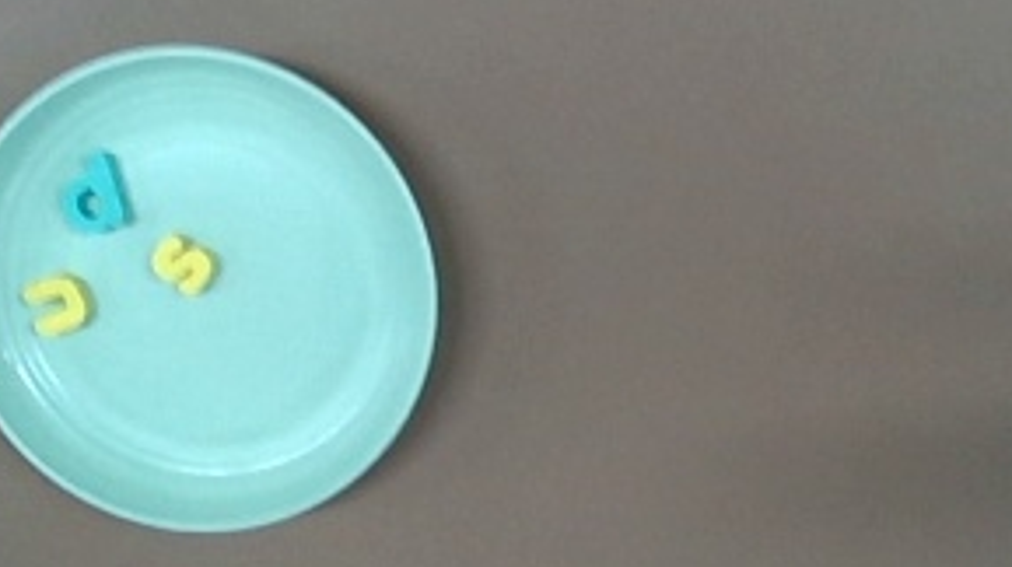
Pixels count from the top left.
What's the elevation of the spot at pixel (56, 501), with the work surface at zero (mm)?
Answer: 0
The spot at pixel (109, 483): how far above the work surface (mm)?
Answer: 18
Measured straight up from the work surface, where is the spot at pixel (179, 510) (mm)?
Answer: 20
